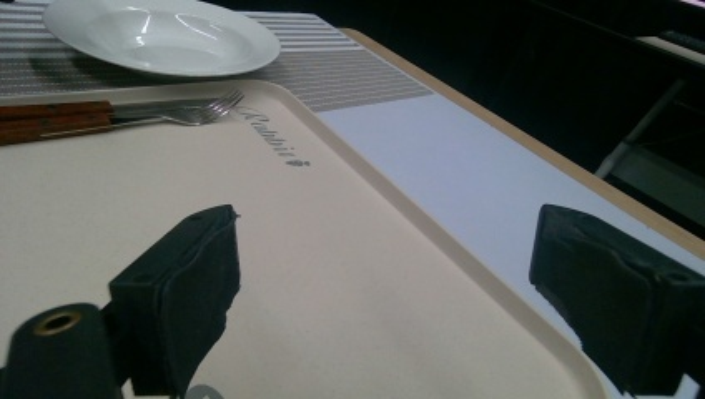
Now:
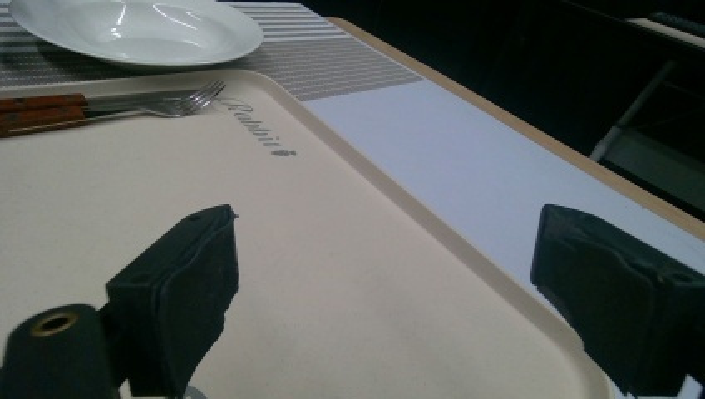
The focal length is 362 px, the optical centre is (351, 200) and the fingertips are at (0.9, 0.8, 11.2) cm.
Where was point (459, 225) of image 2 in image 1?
[463, 236]
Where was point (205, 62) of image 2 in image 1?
[226, 72]
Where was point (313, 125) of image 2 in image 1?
[325, 135]
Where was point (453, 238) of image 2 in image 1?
[456, 249]
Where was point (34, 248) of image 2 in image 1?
[63, 249]
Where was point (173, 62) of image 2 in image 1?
[195, 72]
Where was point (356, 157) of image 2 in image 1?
[367, 168]
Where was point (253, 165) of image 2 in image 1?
[268, 174]
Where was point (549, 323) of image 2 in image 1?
[546, 333]
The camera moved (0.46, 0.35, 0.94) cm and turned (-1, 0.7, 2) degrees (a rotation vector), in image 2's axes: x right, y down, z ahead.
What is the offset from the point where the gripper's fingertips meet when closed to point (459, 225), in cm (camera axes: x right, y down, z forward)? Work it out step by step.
In image 1: (463, 236)
Lens distortion: small
Corrected for the turn = (463, 236) rotated by (1, -0.7, -2) degrees = (459, 226)
Parallax in y = 226 - 225 = 1 px, too small to triangulate
Depth by eye ≈ 27.1 cm
Right of the camera = (x - centre x) · depth / focal length = (459 - 351) · 27.1 / 362 = 8.1 cm
Down from the camera = (y - centre y) · depth / focal length = (225 - 200) · 27.1 / 362 = 1.9 cm
Offset = (right, down, depth) - fingertips = (8.1, 1.9, 27.1) - (0.9, 0.8, 11.2) = (7.2, 1.1, 15.9) cm
If I closed now, would that point be between the fingertips? no
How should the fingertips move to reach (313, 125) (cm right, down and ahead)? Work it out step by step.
In image 1: (325, 135)
Lens distortion: small
Corrected for the turn = (325, 135) rotated by (1, -0.7, -2) degrees = (318, 129)
Parallax in x = 318 - 313 = 5 px, too small to triangulate
Depth by eye ≈ 31.5 cm
Right of the camera = (x - centre x) · depth / focal length = (313 - 351) · 31.5 / 362 = -3.3 cm
Down from the camera = (y - centre y) · depth / focal length = (125 - 200) · 31.5 / 362 = -6.5 cm
Offset = (right, down, depth) - fingertips = (-3.3, -6.5, 31.5) - (0.9, 0.8, 11.2) = (-4.2, -7.3, 20.3) cm
If I closed now, would that point be between the fingertips? no
